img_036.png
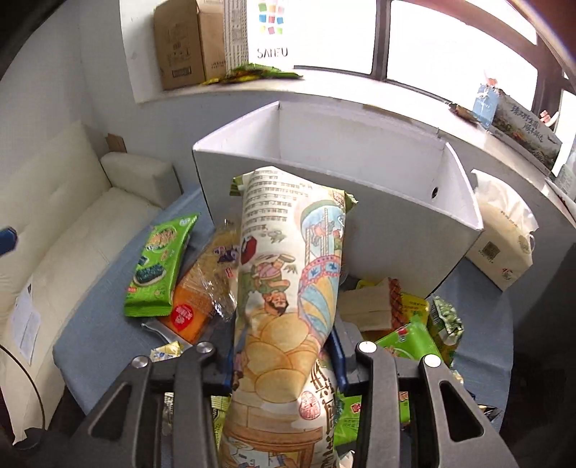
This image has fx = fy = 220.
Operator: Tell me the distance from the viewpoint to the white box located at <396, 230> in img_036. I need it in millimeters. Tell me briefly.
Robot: About 169 millimetres.
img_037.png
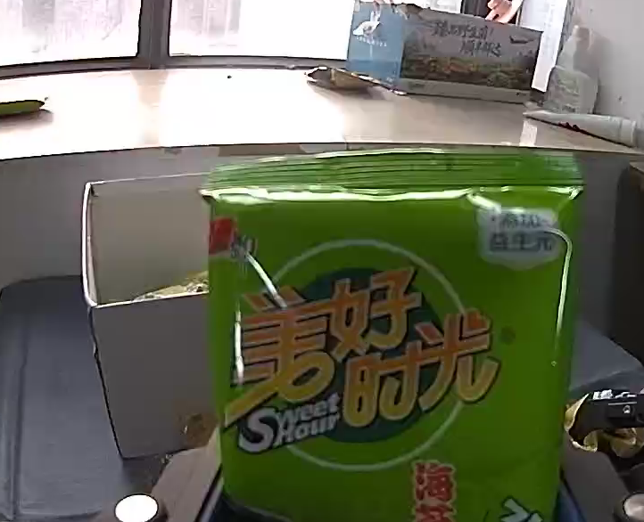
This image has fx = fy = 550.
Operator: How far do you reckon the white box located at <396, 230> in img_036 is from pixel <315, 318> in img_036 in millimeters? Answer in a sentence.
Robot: The distance is about 132 millimetres.
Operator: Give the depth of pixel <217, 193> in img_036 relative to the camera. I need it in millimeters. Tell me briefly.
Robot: Looks like 240 millimetres.
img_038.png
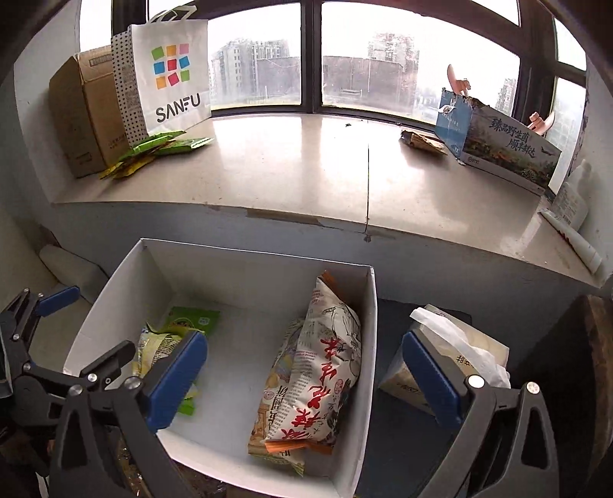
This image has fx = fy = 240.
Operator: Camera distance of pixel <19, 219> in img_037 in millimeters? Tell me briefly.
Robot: 491 millimetres, roughly.
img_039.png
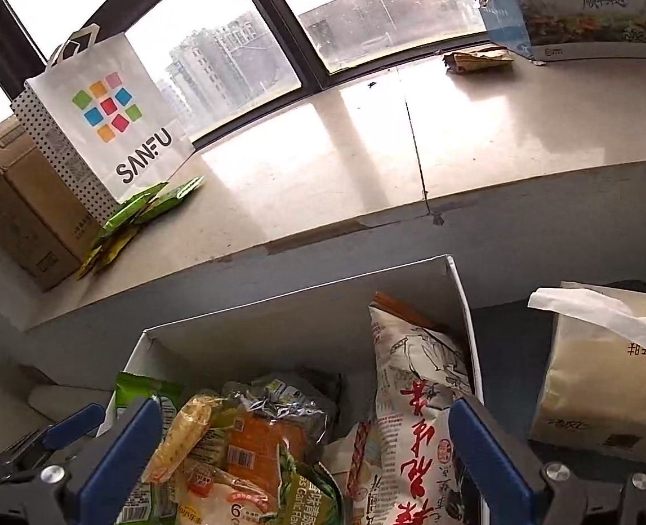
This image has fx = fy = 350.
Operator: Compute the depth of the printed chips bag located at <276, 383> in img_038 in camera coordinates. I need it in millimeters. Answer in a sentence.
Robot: That's 213 millimetres.
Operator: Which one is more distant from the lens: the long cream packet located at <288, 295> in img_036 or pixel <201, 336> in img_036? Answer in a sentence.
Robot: Pixel <201, 336> in img_036 is further.
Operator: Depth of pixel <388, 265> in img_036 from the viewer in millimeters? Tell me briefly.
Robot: Maybe 202 millimetres.
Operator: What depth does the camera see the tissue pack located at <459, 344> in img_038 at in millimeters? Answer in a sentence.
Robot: It's about 153 millimetres away.
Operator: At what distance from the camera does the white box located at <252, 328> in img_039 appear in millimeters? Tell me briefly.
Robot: Close to 270 millimetres.
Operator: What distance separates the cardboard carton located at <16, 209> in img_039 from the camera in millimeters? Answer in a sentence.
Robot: The cardboard carton located at <16, 209> in img_039 sits about 500 millimetres away.
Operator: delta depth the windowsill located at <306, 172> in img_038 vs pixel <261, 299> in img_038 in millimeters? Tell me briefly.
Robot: 47 millimetres.
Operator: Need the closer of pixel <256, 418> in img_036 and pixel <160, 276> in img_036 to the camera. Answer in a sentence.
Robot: Pixel <256, 418> in img_036 sits closer.
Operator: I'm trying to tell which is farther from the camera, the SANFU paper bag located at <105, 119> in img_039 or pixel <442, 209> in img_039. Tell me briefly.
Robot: Farther: the SANFU paper bag located at <105, 119> in img_039
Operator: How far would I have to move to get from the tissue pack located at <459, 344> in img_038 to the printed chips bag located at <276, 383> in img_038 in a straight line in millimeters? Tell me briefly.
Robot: Around 174 millimetres.
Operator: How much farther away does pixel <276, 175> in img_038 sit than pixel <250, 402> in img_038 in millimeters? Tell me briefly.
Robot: 95 millimetres, approximately.
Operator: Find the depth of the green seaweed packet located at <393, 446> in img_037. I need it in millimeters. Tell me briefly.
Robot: Roughly 81 millimetres.
